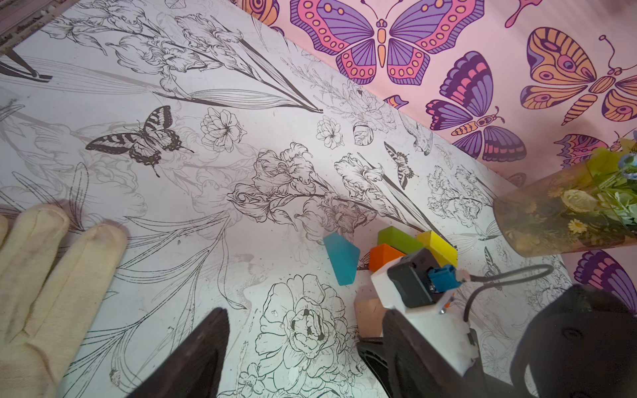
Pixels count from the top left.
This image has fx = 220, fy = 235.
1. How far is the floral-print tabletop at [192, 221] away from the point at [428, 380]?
about 22.8 centimeters
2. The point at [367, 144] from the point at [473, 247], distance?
about 28.9 centimeters
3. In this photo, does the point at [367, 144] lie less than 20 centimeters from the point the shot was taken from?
no
